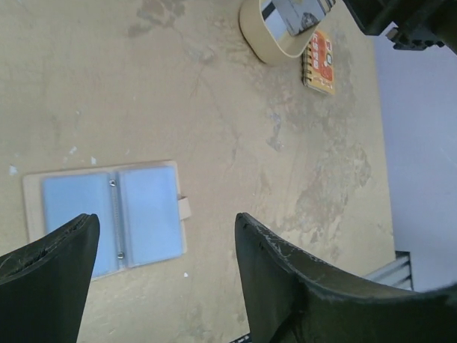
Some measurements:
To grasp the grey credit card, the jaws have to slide right.
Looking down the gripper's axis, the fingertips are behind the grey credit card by 40.7 centimetres.
